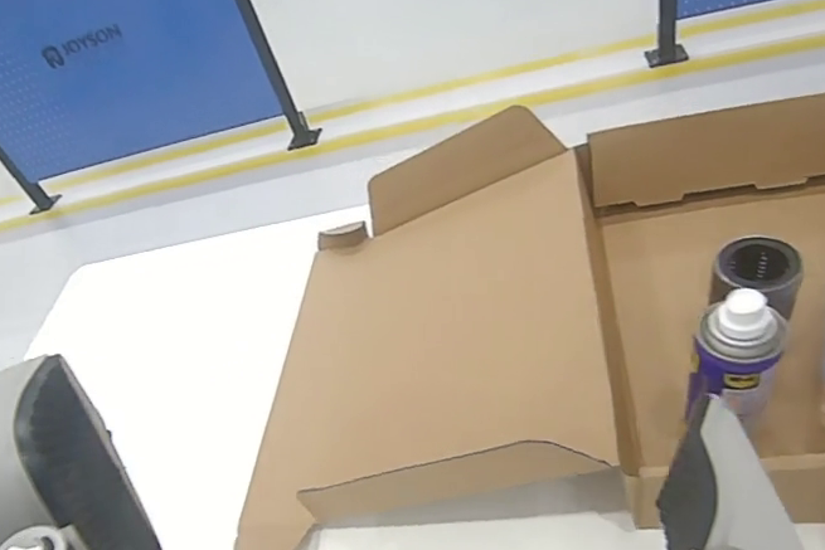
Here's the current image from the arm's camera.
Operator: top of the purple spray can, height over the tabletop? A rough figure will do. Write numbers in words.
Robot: One hundred fifteen millimetres
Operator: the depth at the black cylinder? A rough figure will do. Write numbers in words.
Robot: Three hundred seventy-seven millimetres
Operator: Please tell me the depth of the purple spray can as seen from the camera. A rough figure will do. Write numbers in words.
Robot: Three hundred one millimetres
